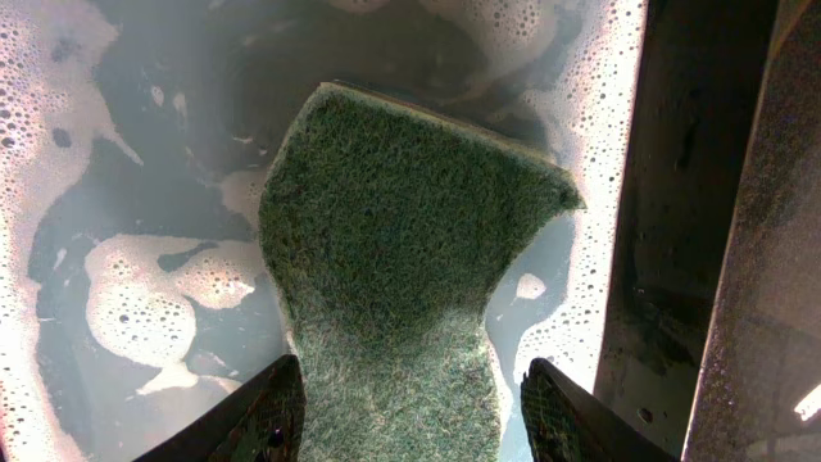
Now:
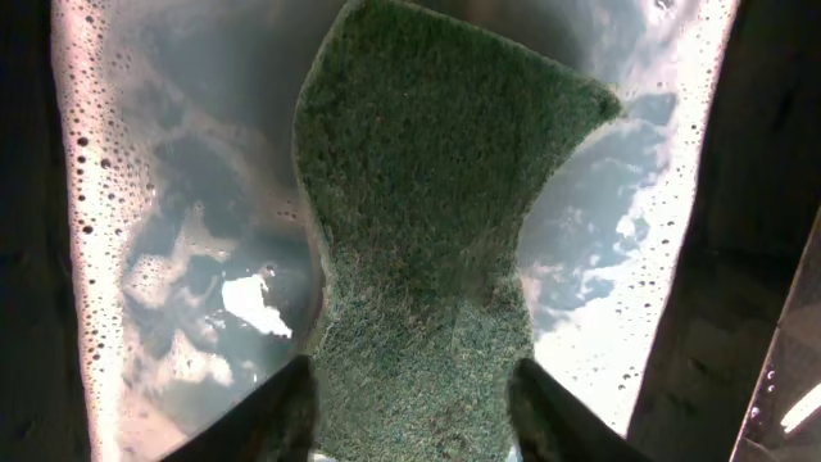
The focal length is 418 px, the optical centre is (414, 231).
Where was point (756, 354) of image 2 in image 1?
[686, 398]
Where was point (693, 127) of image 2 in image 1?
[607, 165]
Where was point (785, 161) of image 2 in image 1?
[693, 198]
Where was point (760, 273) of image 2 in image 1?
[682, 314]
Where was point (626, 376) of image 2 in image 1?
hidden
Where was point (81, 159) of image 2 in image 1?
out of view
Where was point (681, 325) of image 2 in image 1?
[619, 365]
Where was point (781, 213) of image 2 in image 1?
[695, 252]
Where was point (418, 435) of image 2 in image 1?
out of view
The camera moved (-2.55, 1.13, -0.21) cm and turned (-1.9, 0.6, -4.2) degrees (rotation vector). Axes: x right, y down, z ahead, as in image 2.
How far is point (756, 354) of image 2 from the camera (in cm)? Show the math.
Same point in image 1: (686, 398)
Lens distortion: small
With the camera's turn undone = (686, 398) rotated by (1.9, -0.6, 4.2) degrees = (664, 400)
Parallax in x = 664 − 756 = -92 px
Pixels from centre = 664 − 414 = 250 px
Depth = (focal length × move right − pixels from centre × move ahead) / parallax = (418 × (-2.55) − 250 × (-0.21)) / (-92) = (-1065.9 − (-52.5)) / (-92) = -1013.4 / (-92) = 11.0 cm
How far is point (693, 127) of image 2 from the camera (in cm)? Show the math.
Same point in image 1: (607, 165)
Lens distortion: small
With the camera's turn undone = (607, 165) rotated by (1.9, -0.6, 4.2) degrees = (608, 165)
Parallax in x = 608 − 693 = -85 px
Pixels from centre = 608 − 414 = 194 px
Depth = (focal length × move right − pixels from centre × move ahead) / parallax = (418 × (-2.55) − 194 × (-0.21)) / (-85) = (-1065.9 − (-40.74)) / (-85) = -1025.16 / (-85) = 12.1 cm
